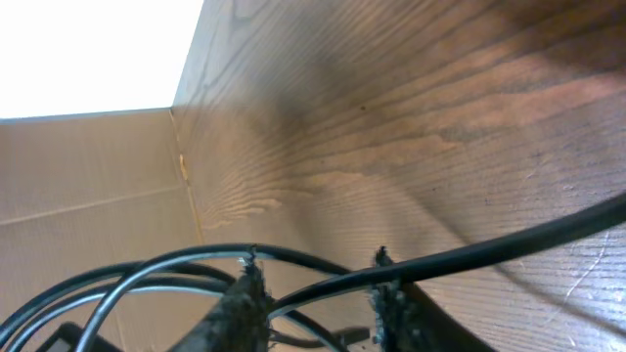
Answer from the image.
nearer the camera? the point at column 504, row 301 or the point at column 330, row 305 -> the point at column 504, row 301
What is the distance between the camera and the point at column 508, row 52? -> 156 mm
Is the point at column 407, row 147 in front of the point at column 57, row 33, as seen from the camera? -> yep
Estimate how far from the lens the point at column 455, row 217 is. -> 198 mm
Taking 1000 mm as the threshold, is the point at column 127, row 252 beyond it from the camera? -> nope
Q: distance between the point at column 330, row 305 and the point at column 504, row 301? -> 200 mm
Say how far the point at column 57, row 33 is from the point at column 407, row 147. -> 583 mm
